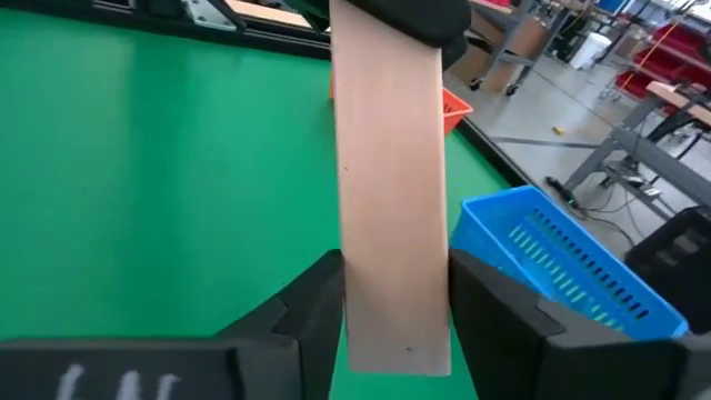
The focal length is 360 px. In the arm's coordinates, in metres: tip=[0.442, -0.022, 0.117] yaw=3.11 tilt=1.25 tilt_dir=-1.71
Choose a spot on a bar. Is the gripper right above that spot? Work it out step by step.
Bar: pixel (392, 190)
Going straight down, the gripper lands at: (391, 262)
Offset right in the picture ≈ -0.008 m
Offset up in the picture ≈ 0.005 m
Picture right, in the arm's axes = (cos(yaw), sin(yaw)) = (cos(3.11), sin(3.11)) = (-1.000, 0.032)
Picture up, in the arm's axes = (-sin(yaw), cos(yaw)) = (-0.032, -1.000)
Move = offset right × picture right + offset up × picture up = -0.008 × (-1.000, 0.032) + 0.005 × (-0.032, -1.000) = (0.008, -0.005) m
Goal = tip + move = (0.442, -0.022) + (0.008, -0.005) = (0.450, -0.027) m
Length of the move = √(0.008² + (-0.005)²) = 0.009 m
Lined up (within 0.02 m)? 0.009 < 0.02, so yes
